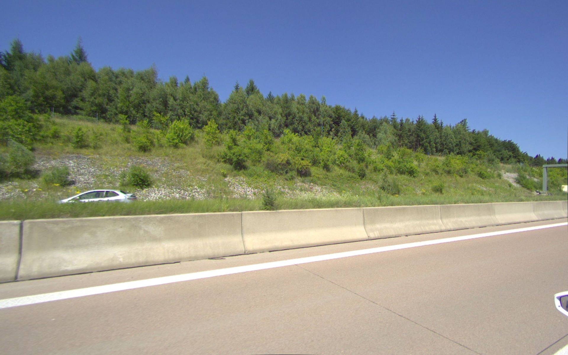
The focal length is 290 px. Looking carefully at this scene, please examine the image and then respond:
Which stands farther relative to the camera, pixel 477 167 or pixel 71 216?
pixel 477 167

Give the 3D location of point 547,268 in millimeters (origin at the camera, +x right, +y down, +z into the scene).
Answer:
(4691, 1528, 5231)

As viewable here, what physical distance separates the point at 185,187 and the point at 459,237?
25797 millimetres

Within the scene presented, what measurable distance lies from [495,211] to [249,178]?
86.0 ft

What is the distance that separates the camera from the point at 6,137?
28940mm

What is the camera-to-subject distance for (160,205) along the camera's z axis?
18.4ft

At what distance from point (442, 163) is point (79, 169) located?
63.3 metres

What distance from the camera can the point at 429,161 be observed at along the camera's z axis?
65.4 meters

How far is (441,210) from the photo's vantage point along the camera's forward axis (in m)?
9.83

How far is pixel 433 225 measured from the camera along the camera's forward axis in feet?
30.4

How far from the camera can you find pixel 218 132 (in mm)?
44157

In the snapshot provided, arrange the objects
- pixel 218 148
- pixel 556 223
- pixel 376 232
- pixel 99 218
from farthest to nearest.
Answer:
pixel 218 148
pixel 556 223
pixel 376 232
pixel 99 218

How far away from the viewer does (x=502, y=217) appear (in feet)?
38.3

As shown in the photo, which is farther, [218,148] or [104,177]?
[218,148]

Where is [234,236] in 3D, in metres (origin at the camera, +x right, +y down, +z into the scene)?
(-1.06, 1.13, 5.99)

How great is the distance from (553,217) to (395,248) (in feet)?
39.3

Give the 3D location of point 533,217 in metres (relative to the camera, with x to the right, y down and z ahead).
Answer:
(11.09, 1.63, 13.04)

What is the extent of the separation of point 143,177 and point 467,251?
89.9ft

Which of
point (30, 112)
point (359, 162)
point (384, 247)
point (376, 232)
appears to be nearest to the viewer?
point (384, 247)

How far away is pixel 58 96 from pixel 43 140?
2132cm

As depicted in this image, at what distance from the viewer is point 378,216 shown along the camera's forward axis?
8223 mm

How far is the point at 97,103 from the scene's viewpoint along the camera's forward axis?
49614 mm

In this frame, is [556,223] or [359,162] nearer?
[556,223]
